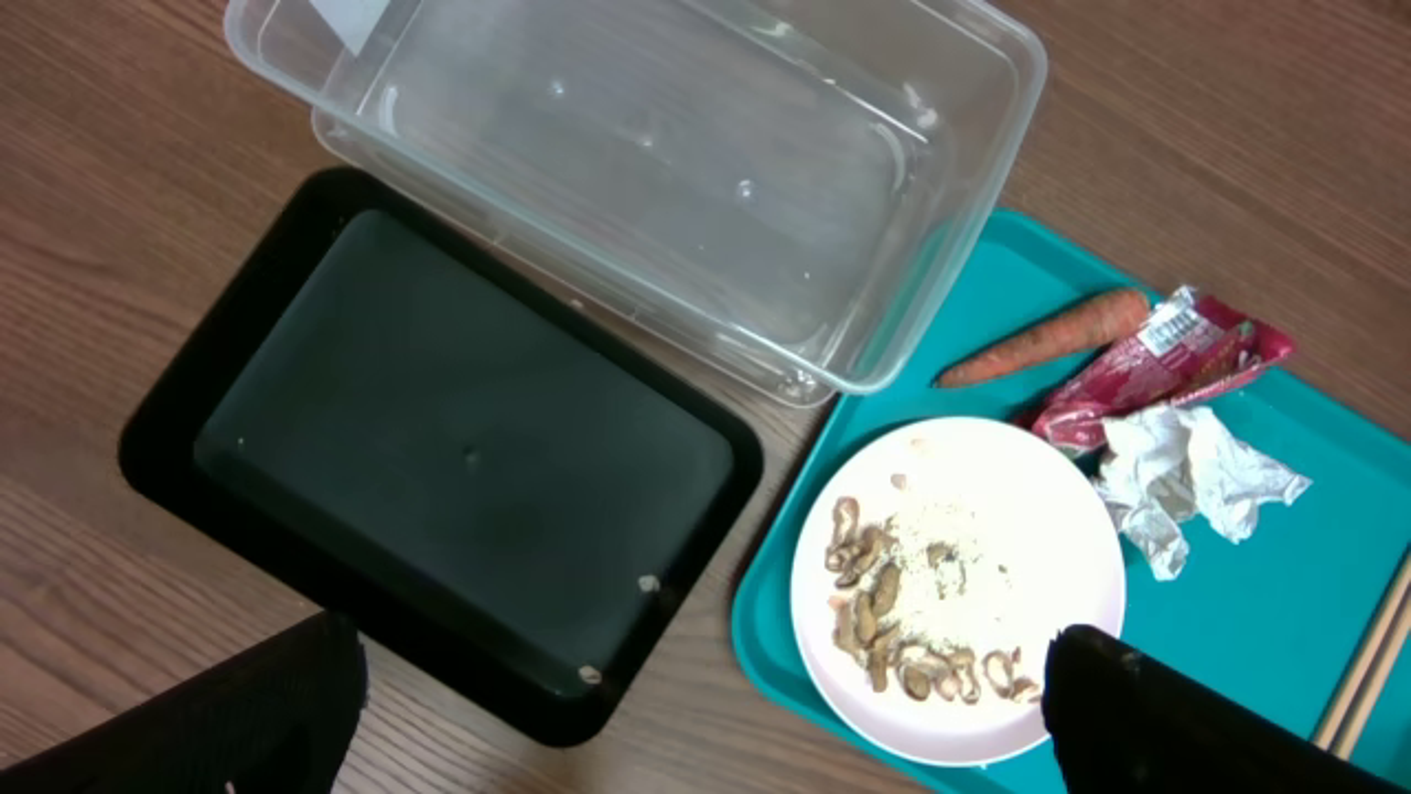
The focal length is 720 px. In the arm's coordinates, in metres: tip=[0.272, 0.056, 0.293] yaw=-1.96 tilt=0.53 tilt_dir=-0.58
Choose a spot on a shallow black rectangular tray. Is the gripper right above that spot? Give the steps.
Shallow black rectangular tray: pixel (400, 428)
Spot straight below the gripper: (645, 495)
Gap right in the image ≈ -0.131 m
Gap up in the image ≈ 0.035 m
Image right, in the arm's axes = (cos(yaw), sin(yaw)) = (cos(-1.96), sin(-1.96)) = (-0.379, -0.925)
Image up, in the arm's axes = (-sin(yaw), cos(yaw)) = (0.925, -0.379)
Move = gap right × image right + gap up × image up = -0.131 × (-0.379, -0.925) + 0.035 × (0.925, -0.379) = (0.082, 0.108) m
Goal = tip + move = (0.272, 0.056) + (0.082, 0.108) = (0.354, 0.164) m
Distance to move = √(0.082² + 0.108²) = 0.136 m
Lined up (within 0.02 m)? 0.136 ≥ 0.02, so no
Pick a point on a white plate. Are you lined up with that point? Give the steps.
White plate: pixel (973, 462)
Spot straight below the gripper: (645, 495)
Gap right in the image ≈ 0.182 m
Gap up in the image ≈ 0.020 m
Image right, in the arm's axes = (cos(yaw), sin(yaw)) = (cos(-1.96), sin(-1.96)) = (-0.379, -0.925)
Image up, in the arm's axes = (-sin(yaw), cos(yaw)) = (0.925, -0.379)
Move = gap right × image right + gap up × image up = 0.182 × (-0.379, -0.925) + 0.020 × (0.925, -0.379) = (-0.050, -0.176) m
Goal = tip + move = (0.272, 0.056) + (-0.050, -0.176) = (0.222, -0.120) m
Distance to move = √((-0.050)² + (-0.176)²) = 0.183 m
Lined up (within 0.02 m)? 0.183 ≥ 0.02, so no
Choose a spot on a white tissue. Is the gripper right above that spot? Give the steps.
White tissue: pixel (1182, 470)
Spot straight below the gripper: (645, 495)
Gap right in the image ≈ 0.285 m
Gap up in the image ≈ 0.016 m
Image right, in the arm's axes = (cos(yaw), sin(yaw)) = (cos(-1.96), sin(-1.96)) = (-0.379, -0.925)
Image up, in the arm's axes = (-sin(yaw), cos(yaw)) = (0.925, -0.379)
Move = gap right × image right + gap up × image up = 0.285 × (-0.379, -0.925) + 0.016 × (0.925, -0.379) = (-0.093, -0.270) m
Goal = tip + move = (0.272, 0.056) + (-0.093, -0.270) = (0.179, -0.214) m
Distance to move = √((-0.093)² + (-0.270)²) = 0.286 m
Lined up (within 0.02 m)? 0.286 ≥ 0.02, so no
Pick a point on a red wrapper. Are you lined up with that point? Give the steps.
Red wrapper: pixel (1202, 349)
Spot straight below the gripper: (645, 495)
Gap right in the image ≈ 0.308 m
Gap up in the image ≈ 0.084 m
Image right, in the arm's axes = (cos(yaw), sin(yaw)) = (cos(-1.96), sin(-1.96)) = (-0.379, -0.925)
Image up, in the arm's axes = (-sin(yaw), cos(yaw)) = (0.925, -0.379)
Move = gap right × image right + gap up × image up = 0.308 × (-0.379, -0.925) + 0.084 × (0.925, -0.379) = (-0.039, -0.317) m
Goal = tip + move = (0.272, 0.056) + (-0.039, -0.317) = (0.233, -0.261) m
Distance to move = √((-0.039)² + (-0.317)²) = 0.319 m
Lined up (within 0.02 m)? 0.319 ≥ 0.02, so no
